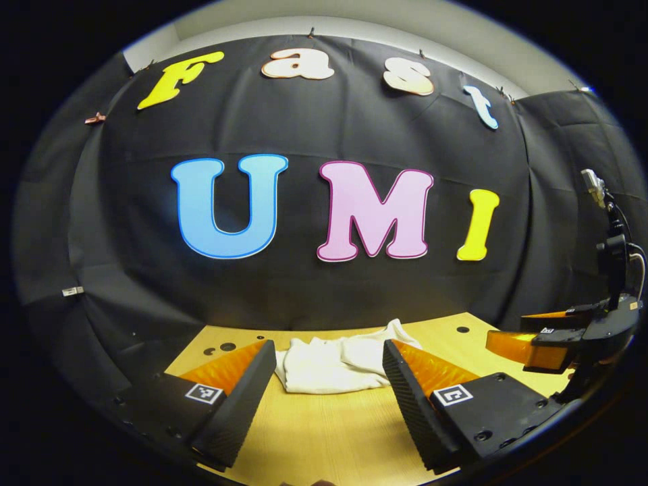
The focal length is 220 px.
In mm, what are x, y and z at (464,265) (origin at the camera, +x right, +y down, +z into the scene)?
(499, 89, 648)

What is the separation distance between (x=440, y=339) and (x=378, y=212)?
51.6 centimetres

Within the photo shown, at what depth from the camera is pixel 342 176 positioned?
55.4cm

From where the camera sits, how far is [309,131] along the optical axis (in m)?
0.529

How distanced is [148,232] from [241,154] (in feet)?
1.323

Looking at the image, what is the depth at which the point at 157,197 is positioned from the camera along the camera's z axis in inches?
19.50

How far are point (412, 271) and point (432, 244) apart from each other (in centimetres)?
11.6

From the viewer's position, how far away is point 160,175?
482 mm

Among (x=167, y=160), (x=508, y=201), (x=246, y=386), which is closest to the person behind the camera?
(x=246, y=386)

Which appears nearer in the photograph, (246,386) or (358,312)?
(246,386)

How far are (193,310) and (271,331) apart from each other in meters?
0.292

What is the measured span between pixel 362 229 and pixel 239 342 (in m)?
0.561

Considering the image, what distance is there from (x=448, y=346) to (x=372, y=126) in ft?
2.629

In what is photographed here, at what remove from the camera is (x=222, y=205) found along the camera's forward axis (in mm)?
532

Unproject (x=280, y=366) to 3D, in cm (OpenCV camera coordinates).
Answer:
(-12.2, 37.8, 48.7)

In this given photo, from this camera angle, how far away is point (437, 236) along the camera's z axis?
0.611 meters

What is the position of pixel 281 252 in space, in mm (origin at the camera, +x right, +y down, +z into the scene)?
(-117, 28, 587)

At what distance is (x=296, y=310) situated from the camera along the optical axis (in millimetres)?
657

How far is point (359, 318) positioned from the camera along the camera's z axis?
27.01 inches

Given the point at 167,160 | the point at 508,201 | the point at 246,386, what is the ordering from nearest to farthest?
the point at 246,386, the point at 167,160, the point at 508,201

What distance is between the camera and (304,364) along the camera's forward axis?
1.650 feet

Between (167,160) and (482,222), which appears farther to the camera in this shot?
(482,222)

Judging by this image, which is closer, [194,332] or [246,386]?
[246,386]
